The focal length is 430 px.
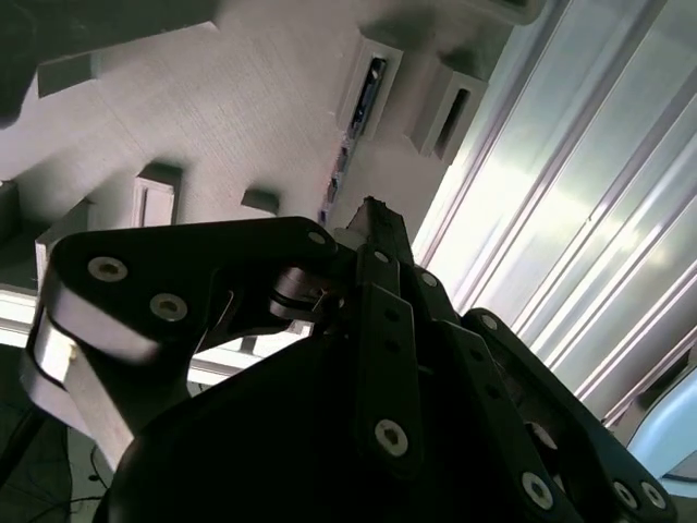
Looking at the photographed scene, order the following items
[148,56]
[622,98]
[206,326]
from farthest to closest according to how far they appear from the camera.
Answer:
[622,98]
[148,56]
[206,326]

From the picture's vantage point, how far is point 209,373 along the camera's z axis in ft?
0.927

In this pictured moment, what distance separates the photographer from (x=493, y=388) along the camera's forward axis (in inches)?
3.45

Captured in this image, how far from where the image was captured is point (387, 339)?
0.088 meters

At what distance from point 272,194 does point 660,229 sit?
0.700 ft

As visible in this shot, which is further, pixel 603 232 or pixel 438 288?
pixel 603 232

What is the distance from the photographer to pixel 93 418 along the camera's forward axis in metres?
0.074

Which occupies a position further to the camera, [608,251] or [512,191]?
[608,251]

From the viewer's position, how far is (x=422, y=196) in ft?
0.705

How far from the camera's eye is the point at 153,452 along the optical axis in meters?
0.057

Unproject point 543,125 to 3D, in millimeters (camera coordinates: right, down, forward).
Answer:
(94, -63, 204)

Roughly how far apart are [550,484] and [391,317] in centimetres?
4.3

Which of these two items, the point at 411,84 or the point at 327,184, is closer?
the point at 411,84

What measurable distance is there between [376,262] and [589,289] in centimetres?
19.6

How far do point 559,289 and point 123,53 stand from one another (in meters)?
0.255

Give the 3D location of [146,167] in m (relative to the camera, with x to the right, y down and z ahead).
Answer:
(-0.093, -0.042, 0.200)

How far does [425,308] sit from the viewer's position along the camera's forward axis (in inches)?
4.51

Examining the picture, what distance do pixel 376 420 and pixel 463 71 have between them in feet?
0.529

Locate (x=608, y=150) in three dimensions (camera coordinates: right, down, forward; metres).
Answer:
(0.130, -0.053, 0.212)

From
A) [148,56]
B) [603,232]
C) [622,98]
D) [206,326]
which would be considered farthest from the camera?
[603,232]

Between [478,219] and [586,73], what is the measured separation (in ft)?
0.270

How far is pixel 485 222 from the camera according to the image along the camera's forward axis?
23.1 centimetres

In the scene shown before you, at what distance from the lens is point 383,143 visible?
199 mm
